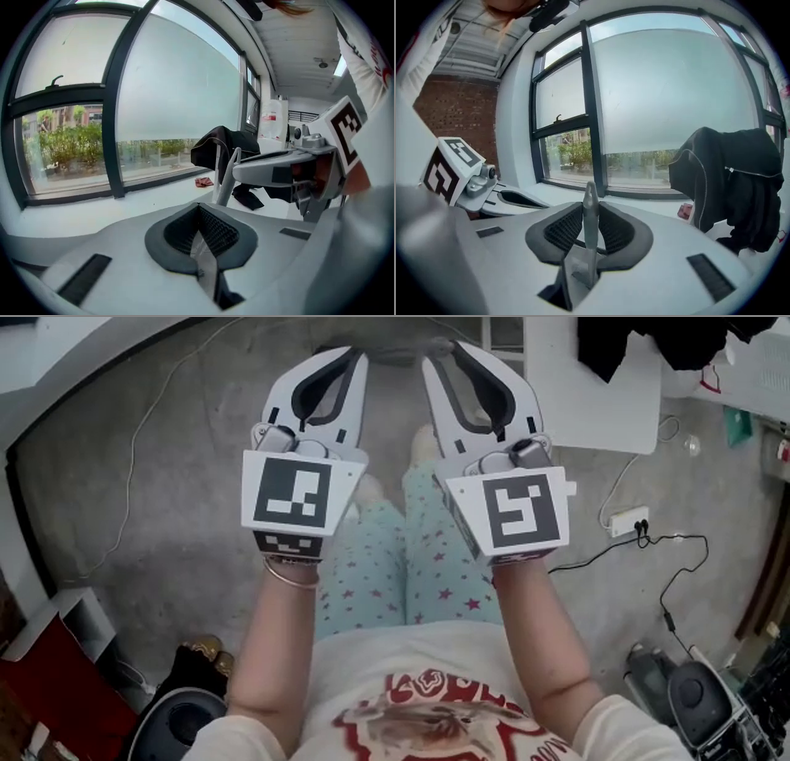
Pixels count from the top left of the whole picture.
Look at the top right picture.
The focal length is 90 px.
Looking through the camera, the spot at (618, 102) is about 696 mm away.
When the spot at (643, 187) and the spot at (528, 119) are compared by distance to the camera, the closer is the spot at (643, 187).
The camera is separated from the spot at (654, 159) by 641 mm.
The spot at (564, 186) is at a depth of 969 mm.
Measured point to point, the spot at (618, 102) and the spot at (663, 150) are 520 mm apart.
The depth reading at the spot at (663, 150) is 598 mm.
